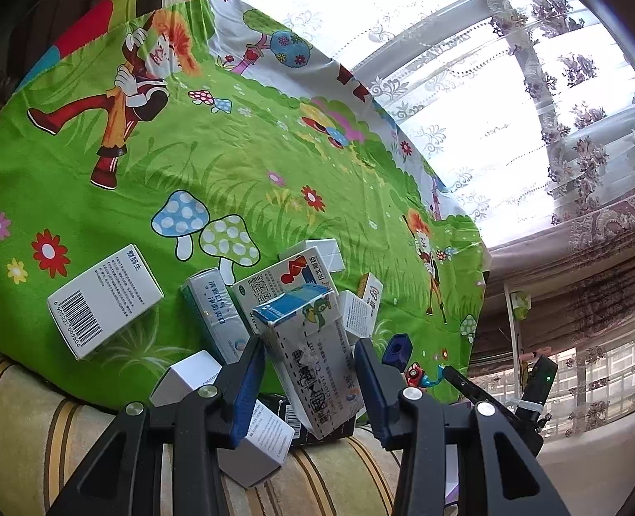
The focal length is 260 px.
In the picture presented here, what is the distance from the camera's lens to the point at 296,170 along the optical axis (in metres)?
0.320

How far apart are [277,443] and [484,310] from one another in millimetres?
1760

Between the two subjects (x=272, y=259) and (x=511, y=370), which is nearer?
(x=272, y=259)

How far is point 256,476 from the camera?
104 mm

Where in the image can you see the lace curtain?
(522,91)

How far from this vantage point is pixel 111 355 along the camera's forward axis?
0.121 metres

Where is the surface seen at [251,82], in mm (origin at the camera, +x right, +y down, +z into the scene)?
(-101, -283, 333)

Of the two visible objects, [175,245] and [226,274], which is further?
[226,274]

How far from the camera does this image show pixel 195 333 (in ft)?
0.559

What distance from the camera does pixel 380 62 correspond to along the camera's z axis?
50.3 cm

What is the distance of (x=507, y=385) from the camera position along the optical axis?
4.168ft

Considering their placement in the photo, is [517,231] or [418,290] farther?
[517,231]

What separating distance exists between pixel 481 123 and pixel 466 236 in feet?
1.165

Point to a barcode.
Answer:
[81, 319]

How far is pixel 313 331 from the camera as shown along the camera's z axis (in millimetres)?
99

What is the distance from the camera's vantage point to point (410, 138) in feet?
2.146

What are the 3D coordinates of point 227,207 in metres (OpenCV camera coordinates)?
(-0.084, -0.048, 0.228)

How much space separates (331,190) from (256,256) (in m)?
0.175

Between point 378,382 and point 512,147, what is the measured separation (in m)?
0.900
